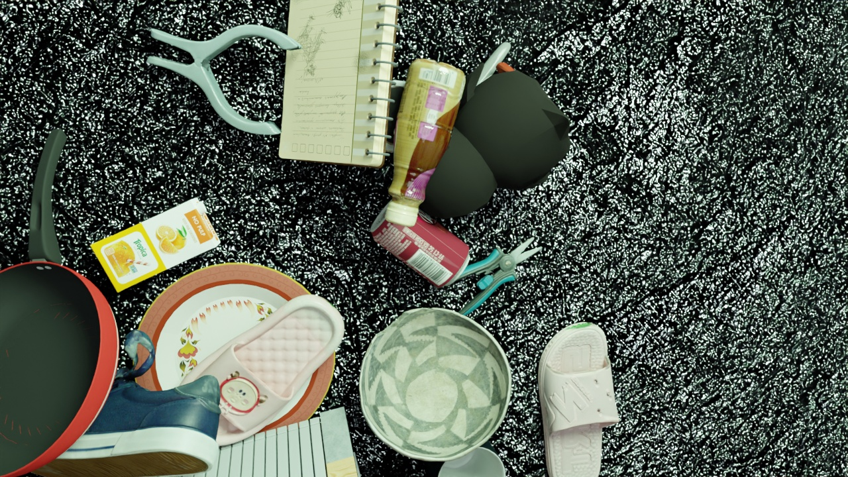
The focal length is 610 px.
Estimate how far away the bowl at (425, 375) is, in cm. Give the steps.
Edge pixels: (435, 308), (435, 461)
Actual size parallel to the image plane ≈ 18.6 cm
Apparent size = 461 - 308 = 153 px
Depth = focal length · actual size / apparent size = 610 · 18.6 / 153 = 74.2 cm
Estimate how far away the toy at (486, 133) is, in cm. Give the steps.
Edge pixels: (514, 70), (461, 216)
Actual size parallel to the image plane ≈ 17.6 cm
Apparent size = √((514 - 461)² + (216 - 70)²) = 155 px
Depth = focal length · actual size / apparent size = 610 · 17.6 / 155 = 69.3 cm
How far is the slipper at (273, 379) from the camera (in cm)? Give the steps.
Edge pixels: (220, 404), (343, 320)
Actual size parallel to the image plane ≈ 17.0 cm
Apparent size = √((343 - 220)² + (404 - 320)²) = 149 px
Depth = focal length · actual size / apparent size = 610 · 17.0 / 149 = 69.6 cm
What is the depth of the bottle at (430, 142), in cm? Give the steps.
Edge pixels: (441, 62), (399, 225)
Actual size parallel to the image plane ≈ 17.2 cm
Apparent size = √((441 - 399)² + (225 - 62)²) = 168 px
Depth = focal length · actual size / apparent size = 610 · 17.2 / 168 = 62.5 cm
